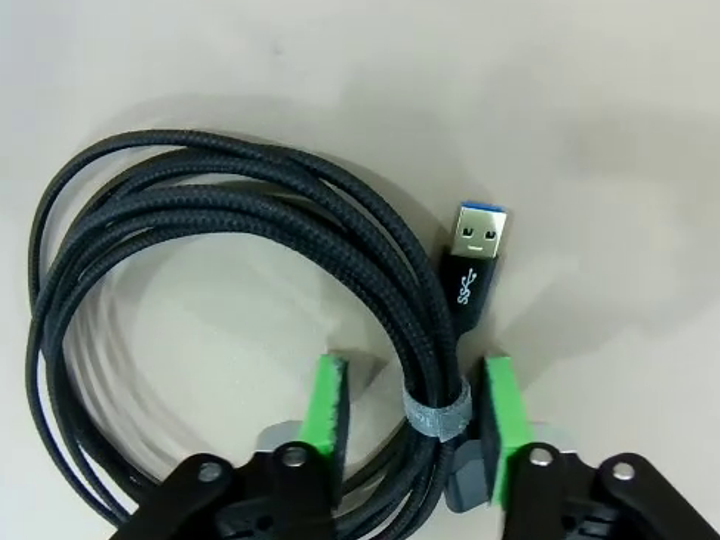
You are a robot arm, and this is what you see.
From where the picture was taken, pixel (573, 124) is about 116 millimetres away.
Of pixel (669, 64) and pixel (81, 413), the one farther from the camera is pixel (81, 413).
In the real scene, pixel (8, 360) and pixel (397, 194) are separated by 170 millimetres, point to point.
